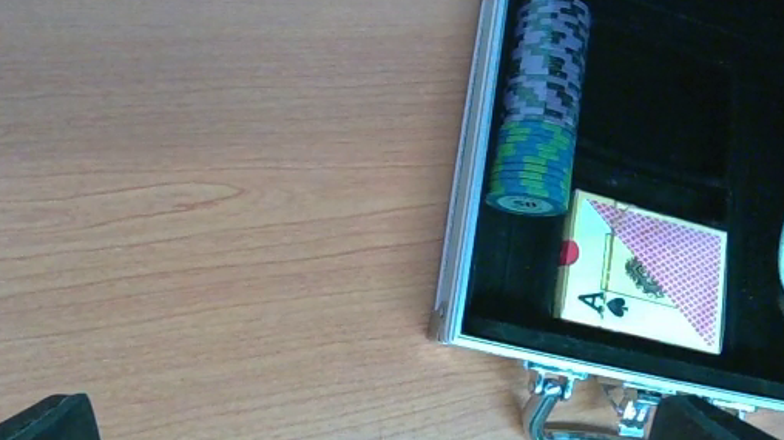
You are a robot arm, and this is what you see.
Keeping the camera still, which direction would the red-backed card deck have to move to be centred left-to-right in the image? Answer left or right.
Left.
I'm curious, is the red-backed card deck wider than 1 in? True or false?
True.
